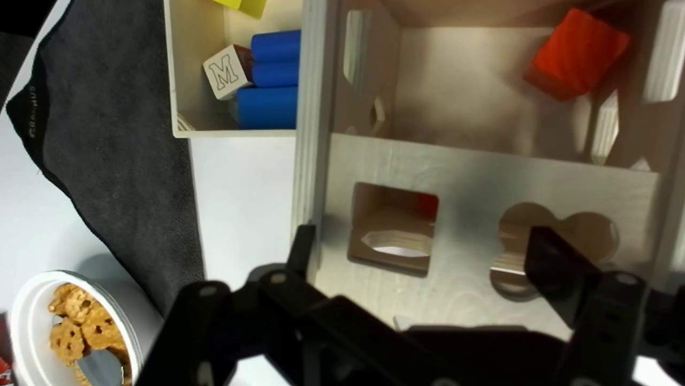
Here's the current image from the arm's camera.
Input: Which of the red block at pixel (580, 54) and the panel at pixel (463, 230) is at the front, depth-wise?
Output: panel
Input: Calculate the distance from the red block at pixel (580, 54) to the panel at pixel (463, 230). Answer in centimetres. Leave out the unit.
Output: 12.2
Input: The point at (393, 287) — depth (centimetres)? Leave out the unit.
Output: 15.8
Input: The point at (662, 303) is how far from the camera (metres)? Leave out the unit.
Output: 0.112
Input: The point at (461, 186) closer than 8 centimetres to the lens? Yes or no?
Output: no
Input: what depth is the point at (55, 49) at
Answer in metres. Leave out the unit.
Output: 0.372
